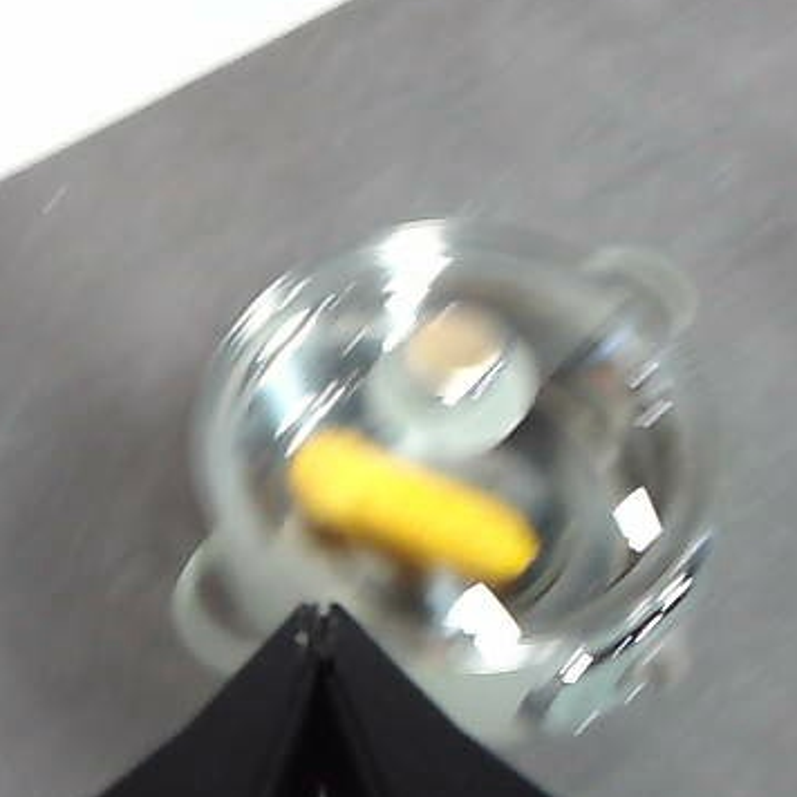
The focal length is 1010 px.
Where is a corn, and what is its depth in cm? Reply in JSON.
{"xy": [410, 507], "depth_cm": 51.9}
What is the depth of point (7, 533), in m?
0.62
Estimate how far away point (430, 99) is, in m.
0.80
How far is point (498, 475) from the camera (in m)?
0.61
